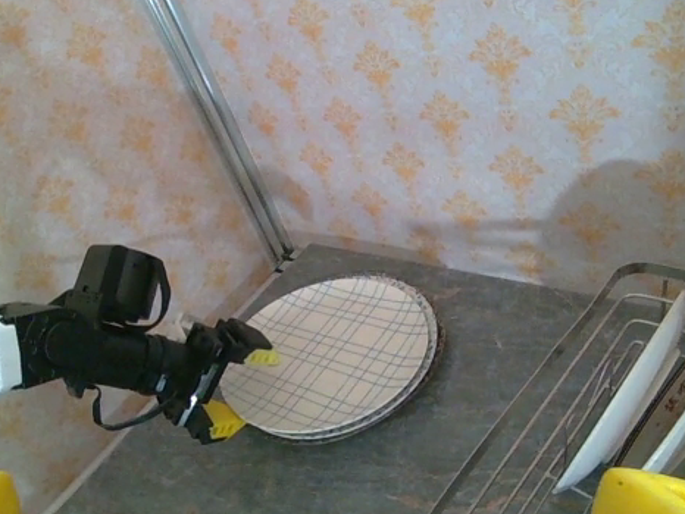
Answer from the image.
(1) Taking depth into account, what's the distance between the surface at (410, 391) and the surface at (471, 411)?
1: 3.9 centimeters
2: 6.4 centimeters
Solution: 2
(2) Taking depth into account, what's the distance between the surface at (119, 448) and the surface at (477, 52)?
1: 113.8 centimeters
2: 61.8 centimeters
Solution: 2
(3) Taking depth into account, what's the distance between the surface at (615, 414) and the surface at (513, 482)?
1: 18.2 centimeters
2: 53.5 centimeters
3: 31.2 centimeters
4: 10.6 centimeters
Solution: 1
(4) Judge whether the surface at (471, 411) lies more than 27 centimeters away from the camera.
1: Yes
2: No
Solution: 1
